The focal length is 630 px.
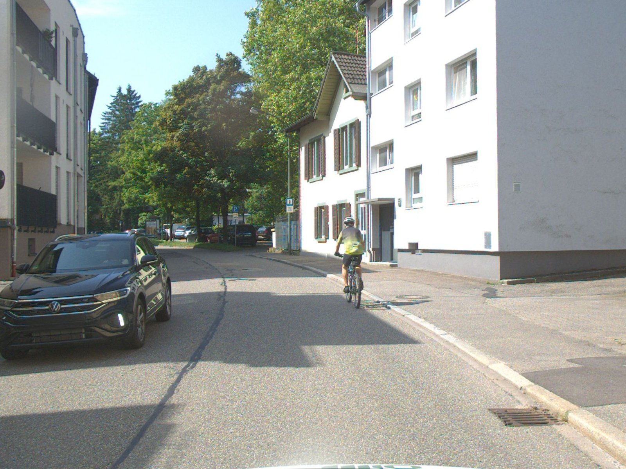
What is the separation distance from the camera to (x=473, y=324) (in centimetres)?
1010

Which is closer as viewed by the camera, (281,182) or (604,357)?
(604,357)

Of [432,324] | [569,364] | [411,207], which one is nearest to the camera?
[569,364]

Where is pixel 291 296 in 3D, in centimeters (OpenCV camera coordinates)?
(-49, 139, 1479)

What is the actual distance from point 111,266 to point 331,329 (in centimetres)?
345

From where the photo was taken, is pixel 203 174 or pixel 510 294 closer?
pixel 510 294

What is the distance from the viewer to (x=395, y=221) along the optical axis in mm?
23200

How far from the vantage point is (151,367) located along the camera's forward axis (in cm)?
726

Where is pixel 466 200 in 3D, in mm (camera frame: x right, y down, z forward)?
(4649, -989, 18897)

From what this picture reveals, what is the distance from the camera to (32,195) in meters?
21.9

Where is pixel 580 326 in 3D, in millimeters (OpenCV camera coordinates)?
(4155, 1360, 9690)

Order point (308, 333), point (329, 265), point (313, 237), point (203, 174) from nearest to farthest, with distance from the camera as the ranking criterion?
point (308, 333)
point (329, 265)
point (313, 237)
point (203, 174)

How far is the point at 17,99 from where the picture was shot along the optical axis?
2041 centimetres

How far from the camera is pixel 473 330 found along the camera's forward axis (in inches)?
370

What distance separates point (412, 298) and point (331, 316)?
125 inches

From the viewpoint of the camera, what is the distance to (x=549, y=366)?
6.74 m

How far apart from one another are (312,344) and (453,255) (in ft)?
38.4

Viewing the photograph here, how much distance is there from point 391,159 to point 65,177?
14186 mm

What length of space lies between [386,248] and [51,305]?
57.7ft

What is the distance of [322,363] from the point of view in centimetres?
739

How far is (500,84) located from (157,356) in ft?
41.2

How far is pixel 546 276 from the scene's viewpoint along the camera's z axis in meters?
17.1

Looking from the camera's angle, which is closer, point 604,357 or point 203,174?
point 604,357
